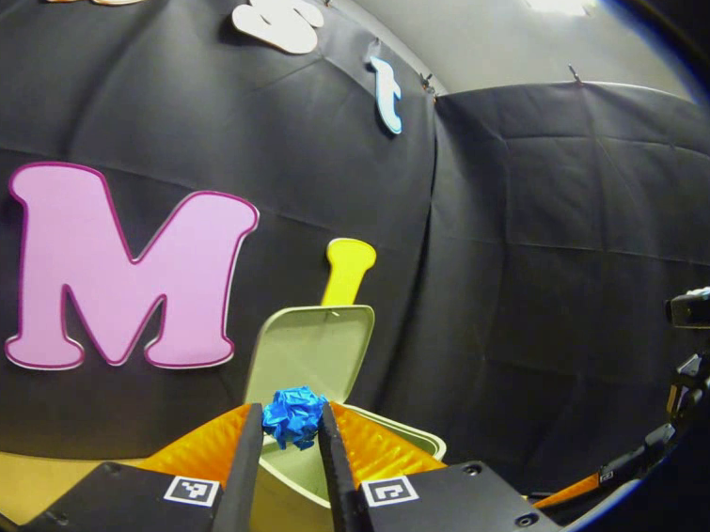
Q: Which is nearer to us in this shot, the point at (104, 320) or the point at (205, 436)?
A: the point at (205, 436)
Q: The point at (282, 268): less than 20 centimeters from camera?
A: no
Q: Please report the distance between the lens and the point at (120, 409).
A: 30.1 centimeters
